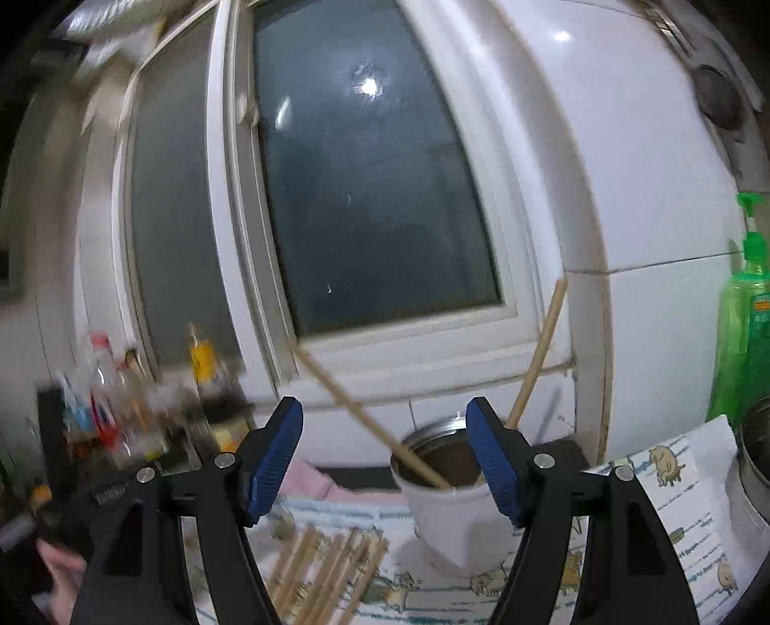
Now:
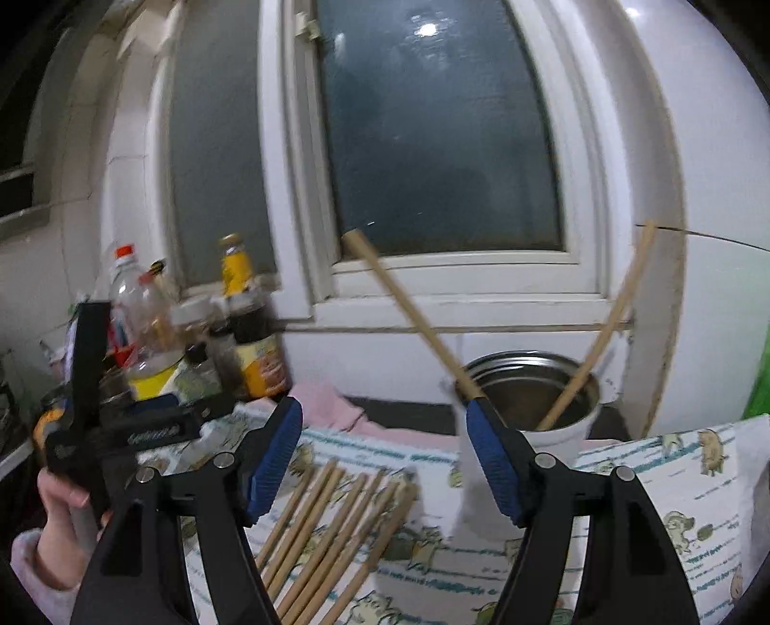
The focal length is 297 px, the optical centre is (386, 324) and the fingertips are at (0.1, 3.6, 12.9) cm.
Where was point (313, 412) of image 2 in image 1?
[288, 485]
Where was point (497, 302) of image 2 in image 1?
[444, 365]
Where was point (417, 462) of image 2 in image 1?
[385, 520]
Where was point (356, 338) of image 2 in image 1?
[317, 414]
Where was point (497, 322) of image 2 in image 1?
[444, 386]
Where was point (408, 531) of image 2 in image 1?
[383, 579]
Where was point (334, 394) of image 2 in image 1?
[306, 466]
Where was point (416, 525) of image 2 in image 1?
[389, 573]
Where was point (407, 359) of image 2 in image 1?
[366, 429]
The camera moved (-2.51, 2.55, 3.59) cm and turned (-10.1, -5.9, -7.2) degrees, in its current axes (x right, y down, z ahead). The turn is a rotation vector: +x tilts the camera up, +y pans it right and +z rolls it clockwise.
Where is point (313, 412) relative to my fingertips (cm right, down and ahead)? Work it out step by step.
In image 1: (288, 485)
Lens distortion: too large to triangulate
Depth ≈ 33.9 cm
Right of the camera ≈ -8.9 cm
Down from the camera ≈ 10.7 cm
From the fingertips = (right, down, depth) - fingertips = (-8.9, 10.7, 33.9) - (0.1, 3.6, 12.9) = (-9.0, 7.1, 21.0) cm
Would the fingertips close on that exact spot? no
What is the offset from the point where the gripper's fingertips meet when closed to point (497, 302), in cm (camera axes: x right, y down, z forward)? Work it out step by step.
In image 1: (444, 365)
Lens distortion: too large to triangulate
Depth ≈ 33.2 cm
Right of the camera ≈ 13.1 cm
Down from the camera ≈ -2.6 cm
From the fingertips = (right, down, depth) - fingertips = (13.1, -2.6, 33.2) - (0.1, 3.6, 12.9) = (13.0, -6.2, 20.3) cm
Would the fingertips close on that exact spot? no
